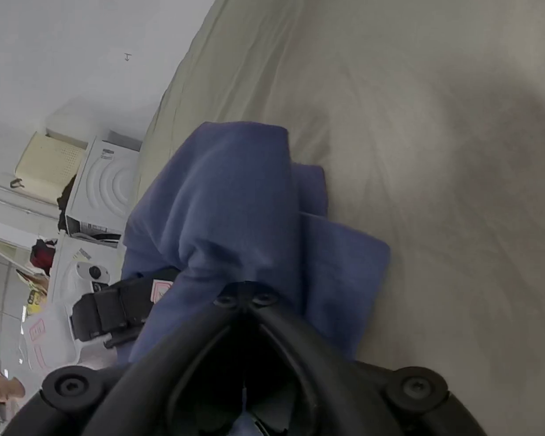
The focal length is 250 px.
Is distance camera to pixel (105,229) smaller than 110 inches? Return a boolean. True
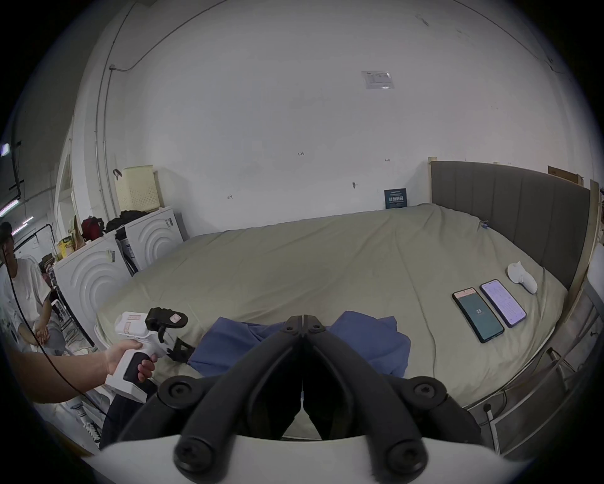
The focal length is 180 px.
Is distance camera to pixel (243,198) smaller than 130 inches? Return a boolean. True
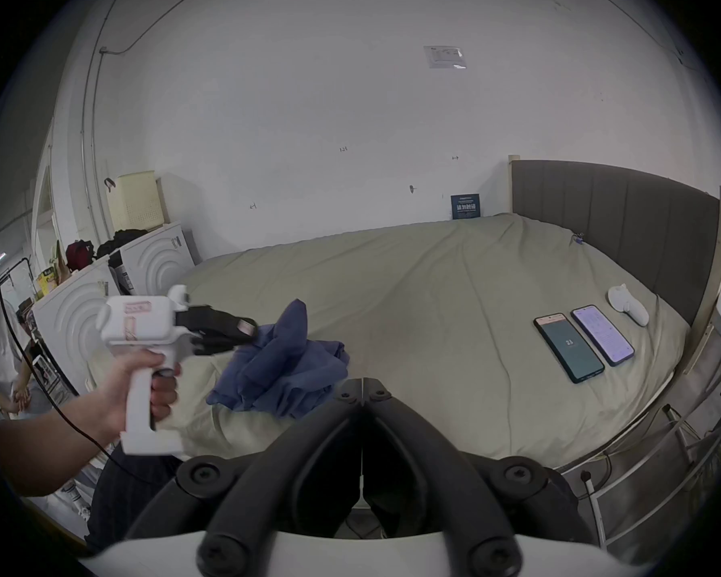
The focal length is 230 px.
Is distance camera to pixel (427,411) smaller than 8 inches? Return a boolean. False
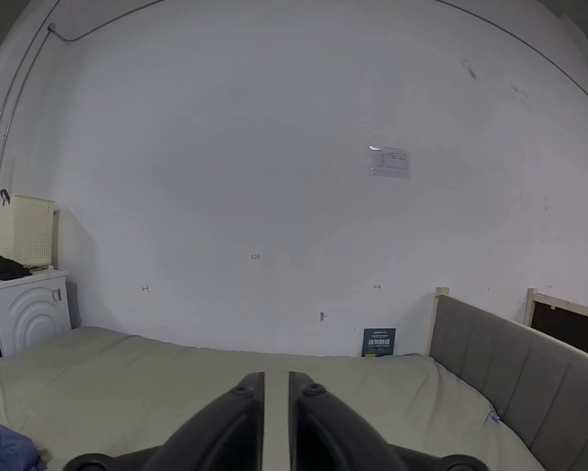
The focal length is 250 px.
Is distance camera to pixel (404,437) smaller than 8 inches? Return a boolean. False
